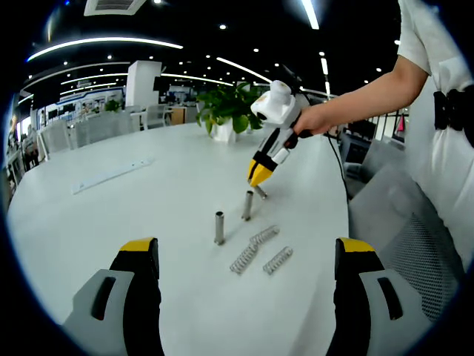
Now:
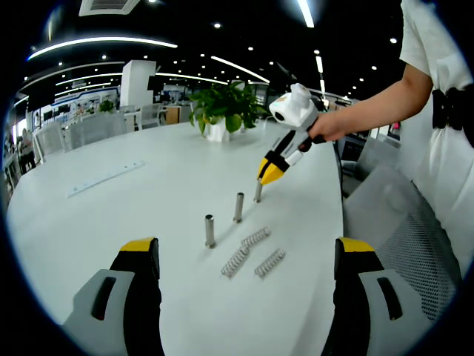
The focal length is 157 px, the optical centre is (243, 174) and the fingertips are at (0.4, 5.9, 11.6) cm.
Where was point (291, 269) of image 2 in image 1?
[298, 267]
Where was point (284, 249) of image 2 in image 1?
[292, 247]
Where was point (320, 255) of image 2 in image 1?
[324, 253]
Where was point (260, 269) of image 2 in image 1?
[268, 266]
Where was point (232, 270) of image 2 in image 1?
[241, 267]
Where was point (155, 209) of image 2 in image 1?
[161, 207]
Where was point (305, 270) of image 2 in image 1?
[312, 267]
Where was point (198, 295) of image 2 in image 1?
[206, 292]
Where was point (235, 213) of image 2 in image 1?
[244, 212]
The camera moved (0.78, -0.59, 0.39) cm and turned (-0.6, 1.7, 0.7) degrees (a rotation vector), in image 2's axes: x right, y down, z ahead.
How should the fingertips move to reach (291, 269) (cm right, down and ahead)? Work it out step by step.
Same point in image 1: (298, 267)
Lens distortion: too large to triangulate
Depth by eye ~ 19.1 cm
Right of the camera ~ 7.0 cm
Down from the camera ~ 13.9 cm
Offset = (right, down, depth) - fingertips = (7.0, 13.9, 19.1) - (0.4, 5.9, 11.6) = (6.6, 8.0, 7.5) cm
Between the fingers? no
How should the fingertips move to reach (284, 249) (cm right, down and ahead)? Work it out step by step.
Same point in image 1: (292, 247)
Lens distortion: too large to triangulate
Depth by eye ~ 22.6 cm
Right of the camera ~ 6.5 cm
Down from the camera ~ 12.1 cm
Offset = (right, down, depth) - fingertips = (6.5, 12.1, 22.6) - (0.4, 5.9, 11.6) = (6.1, 6.2, 11.0) cm
Between the fingers? no
